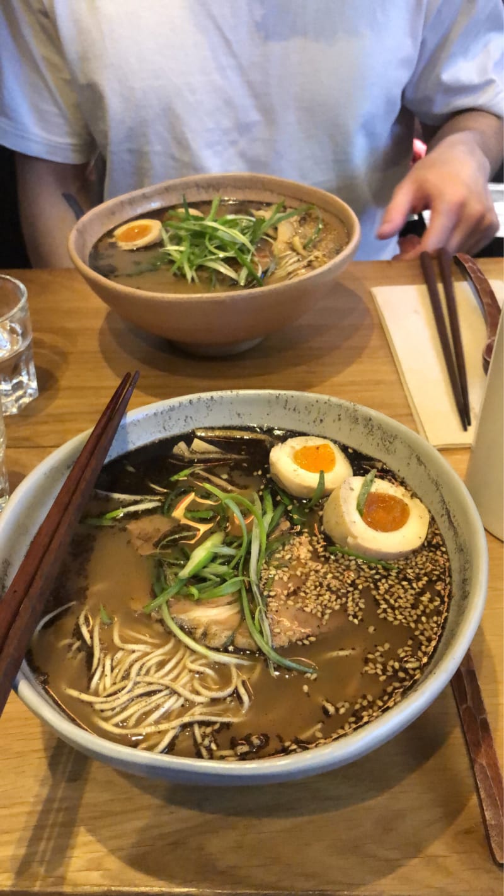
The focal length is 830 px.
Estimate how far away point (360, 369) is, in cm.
54.2
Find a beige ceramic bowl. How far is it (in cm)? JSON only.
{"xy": [213, 308], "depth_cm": 48.0}
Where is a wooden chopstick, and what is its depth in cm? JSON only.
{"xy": [443, 333], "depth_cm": 55.2}
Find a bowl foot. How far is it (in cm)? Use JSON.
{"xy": [217, 348], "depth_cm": 53.6}
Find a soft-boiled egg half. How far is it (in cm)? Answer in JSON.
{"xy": [377, 520], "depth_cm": 39.6}
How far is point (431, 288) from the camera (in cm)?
58.9
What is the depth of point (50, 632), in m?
0.367
